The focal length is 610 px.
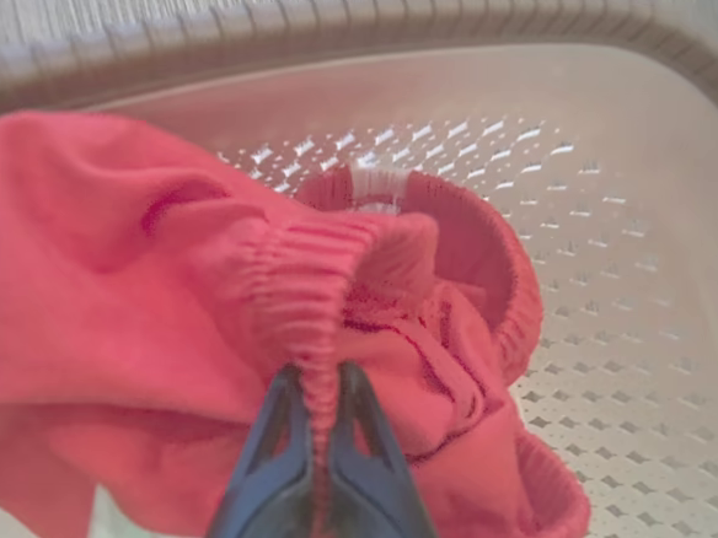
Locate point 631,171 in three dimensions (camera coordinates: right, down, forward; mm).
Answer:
(80, -29, 182)

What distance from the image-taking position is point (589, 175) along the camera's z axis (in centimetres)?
18.9

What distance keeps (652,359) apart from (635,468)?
0.151 feet

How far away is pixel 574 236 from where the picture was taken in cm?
20.7

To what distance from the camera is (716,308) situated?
0.18m

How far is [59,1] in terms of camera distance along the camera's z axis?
271 millimetres

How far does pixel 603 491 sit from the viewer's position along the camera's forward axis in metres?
0.23

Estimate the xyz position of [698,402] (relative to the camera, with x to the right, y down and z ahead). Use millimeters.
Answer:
(111, 44, 197)

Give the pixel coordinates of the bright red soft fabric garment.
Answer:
[123, 304]

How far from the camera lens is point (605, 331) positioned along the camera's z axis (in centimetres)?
22.0

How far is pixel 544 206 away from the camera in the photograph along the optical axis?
0.20 meters

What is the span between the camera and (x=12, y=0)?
0.866 ft
